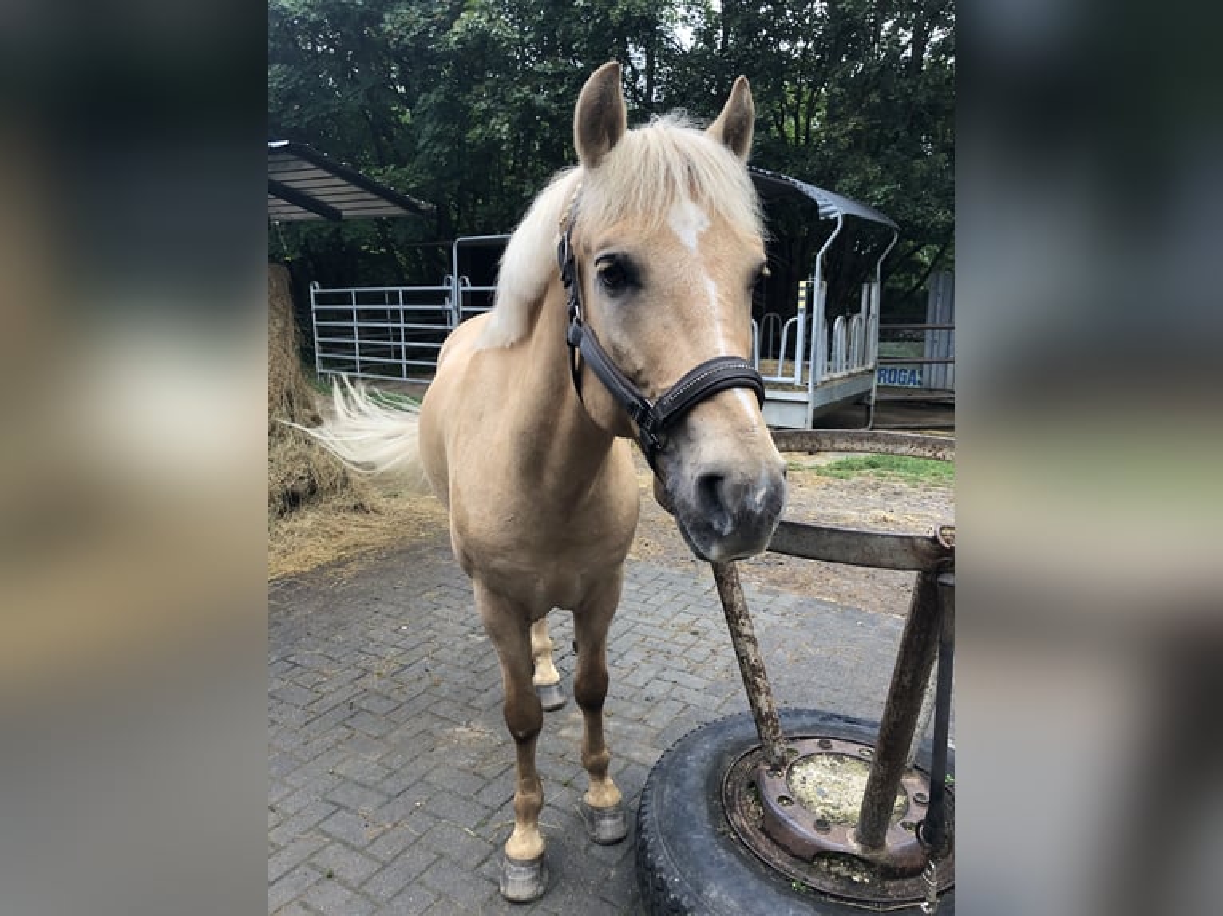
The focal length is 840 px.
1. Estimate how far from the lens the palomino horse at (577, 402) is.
around 5.4 feet
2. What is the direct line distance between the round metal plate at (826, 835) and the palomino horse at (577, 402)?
around 3.3 feet
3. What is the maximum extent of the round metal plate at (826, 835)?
around 1.7 feet
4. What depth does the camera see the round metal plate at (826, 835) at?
around 5.6 feet
